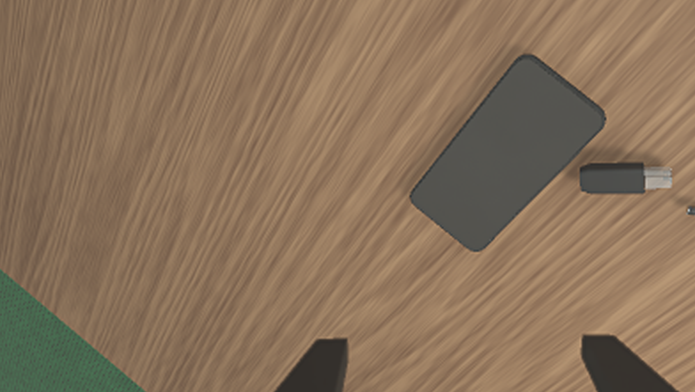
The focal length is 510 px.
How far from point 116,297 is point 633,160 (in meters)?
0.573

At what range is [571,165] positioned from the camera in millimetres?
322

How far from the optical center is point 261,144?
44.1 centimetres

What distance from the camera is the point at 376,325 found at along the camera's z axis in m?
0.472

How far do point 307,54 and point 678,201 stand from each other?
0.274 metres

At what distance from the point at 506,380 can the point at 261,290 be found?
0.796 ft

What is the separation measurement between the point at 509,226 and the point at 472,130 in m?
0.080

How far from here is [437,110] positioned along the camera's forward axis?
1.152 ft

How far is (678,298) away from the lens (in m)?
0.328

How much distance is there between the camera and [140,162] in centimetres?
52.0

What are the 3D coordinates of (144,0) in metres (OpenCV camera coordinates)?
(-0.160, -0.158, 0.431)

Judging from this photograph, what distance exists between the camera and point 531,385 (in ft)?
1.380

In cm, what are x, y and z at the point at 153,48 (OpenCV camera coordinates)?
(-15.8, -12.4, 44.9)

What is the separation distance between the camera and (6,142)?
606 mm
